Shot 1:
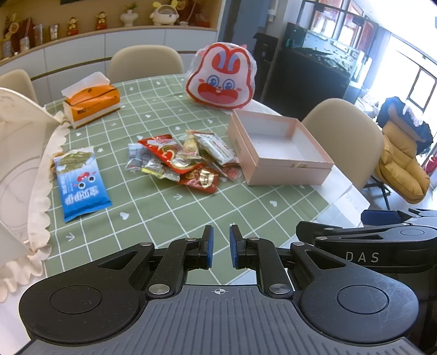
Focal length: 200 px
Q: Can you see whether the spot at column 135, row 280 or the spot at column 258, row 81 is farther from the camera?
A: The spot at column 258, row 81
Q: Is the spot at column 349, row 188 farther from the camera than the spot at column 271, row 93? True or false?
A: False
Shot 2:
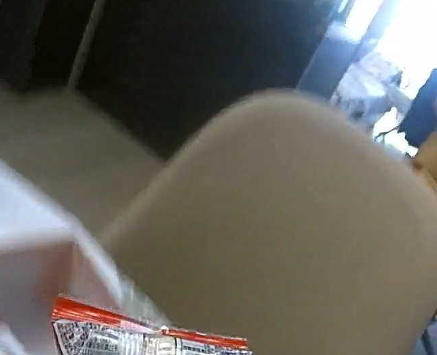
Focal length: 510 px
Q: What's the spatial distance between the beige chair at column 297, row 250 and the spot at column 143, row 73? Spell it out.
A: One thousand seven hundred seventy-three millimetres
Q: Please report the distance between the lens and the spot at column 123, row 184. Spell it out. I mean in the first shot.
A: Three hundred forty-seven millimetres
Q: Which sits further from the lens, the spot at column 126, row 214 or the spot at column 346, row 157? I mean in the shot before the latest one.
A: The spot at column 346, row 157
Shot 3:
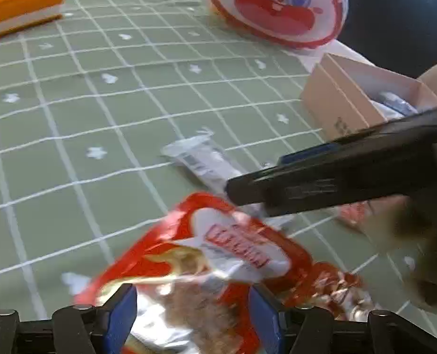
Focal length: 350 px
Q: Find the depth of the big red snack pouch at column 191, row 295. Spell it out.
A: One hundred eighty-six millimetres
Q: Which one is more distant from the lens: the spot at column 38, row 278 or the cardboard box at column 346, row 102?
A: The cardboard box at column 346, row 102
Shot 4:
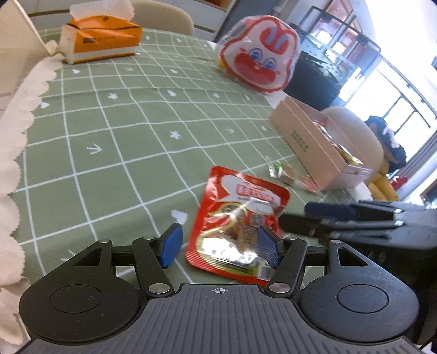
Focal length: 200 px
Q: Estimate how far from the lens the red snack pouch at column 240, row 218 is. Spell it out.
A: One hundred eighty-nine millimetres
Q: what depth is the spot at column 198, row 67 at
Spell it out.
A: Four hundred forty-three millimetres
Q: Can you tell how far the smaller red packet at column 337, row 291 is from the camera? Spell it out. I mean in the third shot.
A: Two hundred eleven millimetres
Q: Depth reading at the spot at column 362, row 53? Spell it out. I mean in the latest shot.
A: Two thousand three hundred fifty-one millimetres
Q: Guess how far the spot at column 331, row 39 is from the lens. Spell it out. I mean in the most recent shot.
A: Two thousand three hundred fifty millimetres
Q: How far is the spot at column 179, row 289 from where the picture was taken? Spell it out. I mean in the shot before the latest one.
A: One hundred eighty-seven millimetres
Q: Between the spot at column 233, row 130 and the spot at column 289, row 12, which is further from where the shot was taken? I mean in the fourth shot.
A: The spot at column 289, row 12
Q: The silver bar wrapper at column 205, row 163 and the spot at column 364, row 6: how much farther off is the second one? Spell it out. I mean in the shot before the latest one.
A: One thousand seven hundred twenty-four millimetres
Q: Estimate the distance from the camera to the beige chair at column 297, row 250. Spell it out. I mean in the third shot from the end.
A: Six hundred twenty-nine millimetres
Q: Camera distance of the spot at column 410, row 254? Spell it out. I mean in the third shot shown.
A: Two hundred eighty-one millimetres
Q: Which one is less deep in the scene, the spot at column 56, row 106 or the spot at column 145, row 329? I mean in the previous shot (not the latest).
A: The spot at column 145, row 329
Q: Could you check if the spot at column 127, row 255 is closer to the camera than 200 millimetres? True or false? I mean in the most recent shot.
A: True
